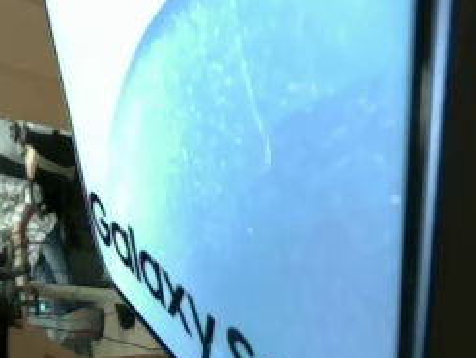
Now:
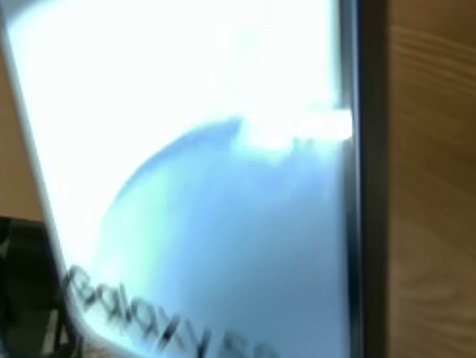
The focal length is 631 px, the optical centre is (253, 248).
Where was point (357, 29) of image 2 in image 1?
moved
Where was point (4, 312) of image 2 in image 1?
[69, 235]
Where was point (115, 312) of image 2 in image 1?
moved
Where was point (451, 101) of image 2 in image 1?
out of view
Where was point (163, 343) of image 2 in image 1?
moved
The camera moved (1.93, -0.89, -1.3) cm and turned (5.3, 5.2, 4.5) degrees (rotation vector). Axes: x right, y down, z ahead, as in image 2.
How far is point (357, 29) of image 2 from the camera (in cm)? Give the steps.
Match in image 1: it moved, so can't triangulate
Estimated depth ≈ 6.8 cm
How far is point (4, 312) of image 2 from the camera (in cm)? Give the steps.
Match in image 1: (69, 235)
Lens distortion: small
Corrected for the turn = (69, 235) rotated by (-5.3, -5.2, -4.5) degrees = (6, 311)
Shift in x = 6 - 4 = 2 px, too small to triangulate
Estimated depth ≈ 335.6 cm
